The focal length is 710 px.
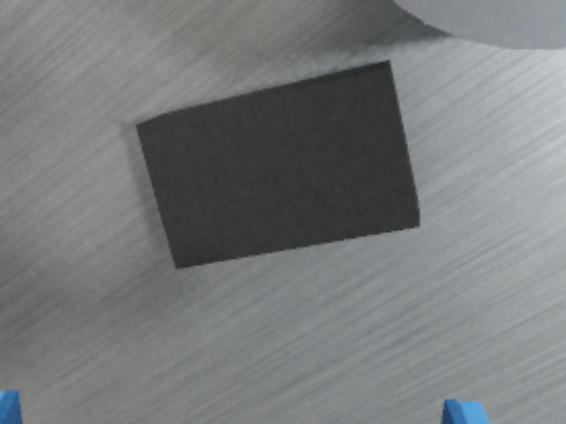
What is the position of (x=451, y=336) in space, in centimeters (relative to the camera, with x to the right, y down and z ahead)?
(5.7, 4.2, 24.5)

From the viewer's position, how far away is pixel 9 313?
0.896ft

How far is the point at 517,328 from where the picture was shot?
24.0cm

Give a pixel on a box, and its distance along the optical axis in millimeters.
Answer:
(283, 167), 209 millimeters

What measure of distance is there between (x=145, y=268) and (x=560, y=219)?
14.3 centimetres

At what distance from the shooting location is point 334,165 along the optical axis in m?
0.207

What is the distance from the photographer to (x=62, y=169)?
25.3cm

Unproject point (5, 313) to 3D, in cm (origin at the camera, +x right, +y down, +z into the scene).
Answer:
(-10.9, 4.0, 27.4)

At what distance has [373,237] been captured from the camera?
240 millimetres

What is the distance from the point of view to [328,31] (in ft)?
0.737

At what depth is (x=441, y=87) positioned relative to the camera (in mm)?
224

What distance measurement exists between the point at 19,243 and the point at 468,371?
0.557 feet

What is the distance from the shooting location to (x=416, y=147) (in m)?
0.230
